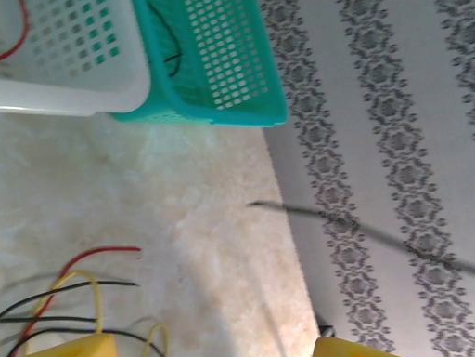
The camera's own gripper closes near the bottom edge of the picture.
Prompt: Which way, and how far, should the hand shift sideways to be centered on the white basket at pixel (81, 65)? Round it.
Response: Approximately 11 centimeters to the left.

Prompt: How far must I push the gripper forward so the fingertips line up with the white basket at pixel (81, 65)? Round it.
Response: It's 24 centimeters.

